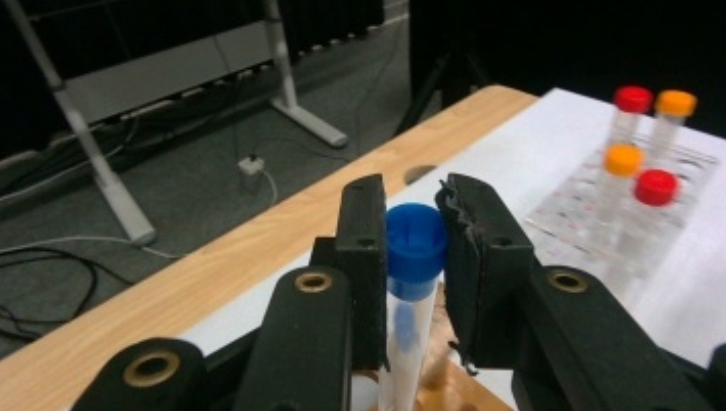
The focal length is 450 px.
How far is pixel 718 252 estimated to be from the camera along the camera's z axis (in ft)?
1.16

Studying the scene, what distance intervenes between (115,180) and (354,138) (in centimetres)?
84.7

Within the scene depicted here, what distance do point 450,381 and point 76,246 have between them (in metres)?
1.43

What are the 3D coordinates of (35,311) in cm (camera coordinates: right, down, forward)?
(-86.0, 28.0, 118.1)

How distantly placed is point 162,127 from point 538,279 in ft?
6.67

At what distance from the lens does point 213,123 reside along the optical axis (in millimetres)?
1892

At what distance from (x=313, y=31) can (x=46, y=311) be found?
1.73 meters

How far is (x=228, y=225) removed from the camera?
137.6cm

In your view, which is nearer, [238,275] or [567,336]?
[567,336]

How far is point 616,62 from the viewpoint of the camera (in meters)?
1.04

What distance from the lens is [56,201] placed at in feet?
5.06

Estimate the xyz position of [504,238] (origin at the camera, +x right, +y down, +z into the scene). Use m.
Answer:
(0.024, 0.005, 0.074)

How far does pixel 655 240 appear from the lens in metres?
0.27

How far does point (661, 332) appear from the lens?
305mm

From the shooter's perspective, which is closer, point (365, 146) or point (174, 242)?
point (174, 242)

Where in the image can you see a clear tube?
[403, 360]

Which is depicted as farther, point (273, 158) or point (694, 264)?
point (273, 158)

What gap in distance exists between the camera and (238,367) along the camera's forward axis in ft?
0.22
